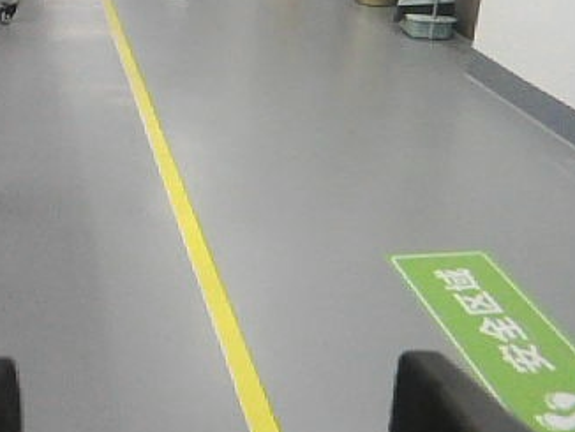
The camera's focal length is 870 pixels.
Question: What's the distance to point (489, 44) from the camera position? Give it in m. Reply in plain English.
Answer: Point (489, 44) has a depth from the camera of 3.72 m.

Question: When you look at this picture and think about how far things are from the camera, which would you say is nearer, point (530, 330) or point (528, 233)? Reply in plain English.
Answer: Of point (530, 330) and point (528, 233), the shallower in depth is point (530, 330).

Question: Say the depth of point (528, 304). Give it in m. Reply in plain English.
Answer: Measured from the camera, point (528, 304) is 2.18 m away.

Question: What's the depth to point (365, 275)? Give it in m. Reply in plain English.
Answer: Point (365, 275) sits 2.21 m from the camera.

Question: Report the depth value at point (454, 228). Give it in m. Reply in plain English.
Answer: Looking through the camera, point (454, 228) is about 2.50 m away.

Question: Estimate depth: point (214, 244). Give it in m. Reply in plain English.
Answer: From the viewpoint of this photo, point (214, 244) is 2.28 m away.

